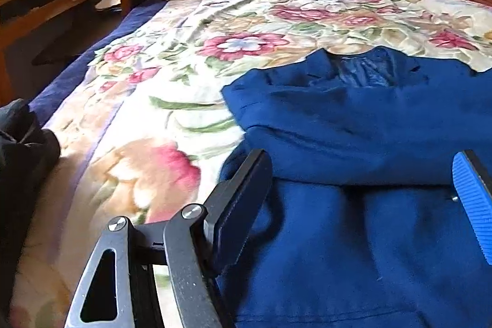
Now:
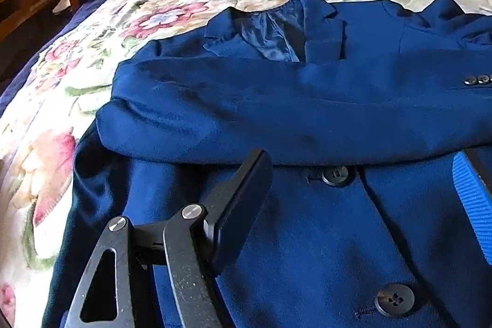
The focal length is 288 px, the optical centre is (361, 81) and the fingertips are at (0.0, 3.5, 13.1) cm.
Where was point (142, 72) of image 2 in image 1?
[280, 103]
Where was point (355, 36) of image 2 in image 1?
[440, 91]
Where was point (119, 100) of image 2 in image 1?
[267, 128]
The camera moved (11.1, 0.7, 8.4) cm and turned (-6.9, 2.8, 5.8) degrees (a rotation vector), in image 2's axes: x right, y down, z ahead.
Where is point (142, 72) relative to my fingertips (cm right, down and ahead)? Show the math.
Same point in image 1: (280, 103)
Lens distortion: too large to triangulate
Depth by eye: about 21.9 cm
Right of the camera: about -21.2 cm
Down from the camera: about -0.9 cm
Offset = (right, down, depth) - fingertips = (-21.2, -0.9, 21.9) - (0.0, 3.5, 13.1) = (-21.2, -4.4, 8.8) cm
Between the fingers? no
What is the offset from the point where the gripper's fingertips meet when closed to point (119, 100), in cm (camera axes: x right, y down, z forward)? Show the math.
Same point in image 1: (267, 128)
Lens distortion: too large to triangulate
Depth by eye: about 18.7 cm
Right of the camera: about -21.4 cm
Down from the camera: about 1.6 cm
Offset = (right, down, depth) - fingertips = (-21.4, 1.6, 18.7) - (0.0, 3.5, 13.1) = (-21.4, -1.9, 5.6) cm
Between the fingers? no
